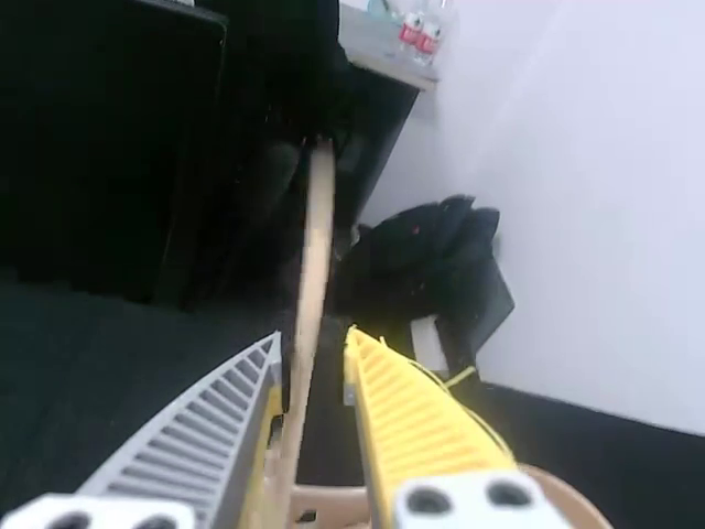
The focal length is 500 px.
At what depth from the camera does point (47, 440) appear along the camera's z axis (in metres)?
0.32

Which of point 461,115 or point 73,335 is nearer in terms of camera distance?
point 73,335

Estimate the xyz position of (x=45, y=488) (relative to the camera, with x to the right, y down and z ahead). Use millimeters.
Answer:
(-185, 137, 301)

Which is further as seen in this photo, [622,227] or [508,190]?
[508,190]

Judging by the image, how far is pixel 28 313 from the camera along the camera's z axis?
38.9 centimetres

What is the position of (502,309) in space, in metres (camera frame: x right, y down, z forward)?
(0.236, 0.073, 0.777)

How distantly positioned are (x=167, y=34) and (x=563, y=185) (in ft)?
1.84

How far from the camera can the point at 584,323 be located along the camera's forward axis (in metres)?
0.65

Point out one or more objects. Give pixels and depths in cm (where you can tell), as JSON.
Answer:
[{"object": "dark bag", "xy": [429, 265]}, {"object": "white wall", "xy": [594, 165], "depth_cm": 68.6}]

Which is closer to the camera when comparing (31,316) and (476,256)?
(31,316)

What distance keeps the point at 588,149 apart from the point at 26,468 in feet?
2.37

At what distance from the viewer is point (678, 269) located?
1.786 feet

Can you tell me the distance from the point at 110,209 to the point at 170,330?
24.4 cm

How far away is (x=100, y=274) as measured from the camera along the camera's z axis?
66.2 cm

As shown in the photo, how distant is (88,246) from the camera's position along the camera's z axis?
62.5 cm

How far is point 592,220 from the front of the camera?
2.201 ft

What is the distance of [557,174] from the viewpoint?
750mm

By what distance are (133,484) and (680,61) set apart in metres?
0.72
